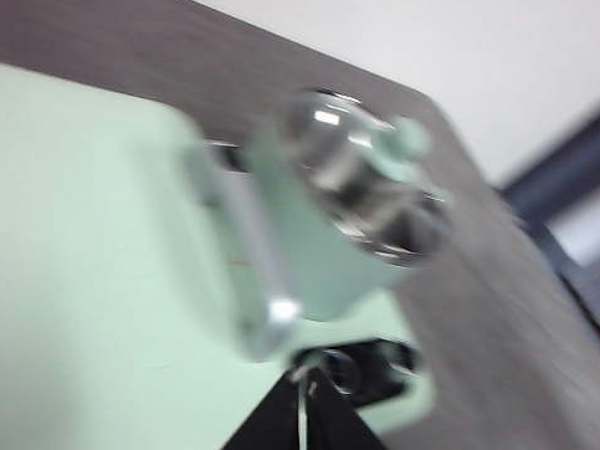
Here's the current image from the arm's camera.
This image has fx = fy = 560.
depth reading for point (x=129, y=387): 255 mm
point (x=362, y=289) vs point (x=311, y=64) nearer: point (x=362, y=289)
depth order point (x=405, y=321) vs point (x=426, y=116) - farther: point (x=426, y=116)
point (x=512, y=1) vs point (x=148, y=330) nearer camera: point (x=148, y=330)
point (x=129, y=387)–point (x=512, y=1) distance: 957 mm
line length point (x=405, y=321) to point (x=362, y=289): 223 mm
